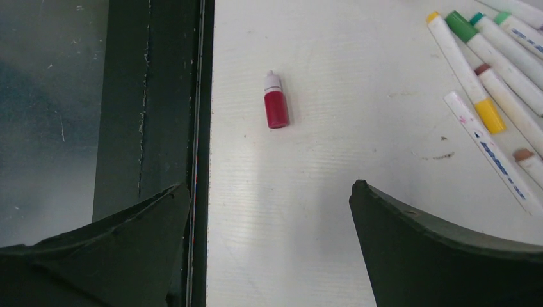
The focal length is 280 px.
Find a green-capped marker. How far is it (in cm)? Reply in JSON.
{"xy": [458, 25], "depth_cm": 24.4}
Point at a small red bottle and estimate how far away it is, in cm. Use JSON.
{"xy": [274, 96], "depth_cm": 27.3}
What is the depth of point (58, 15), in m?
0.384
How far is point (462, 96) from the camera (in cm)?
24.7
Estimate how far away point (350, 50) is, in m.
0.276
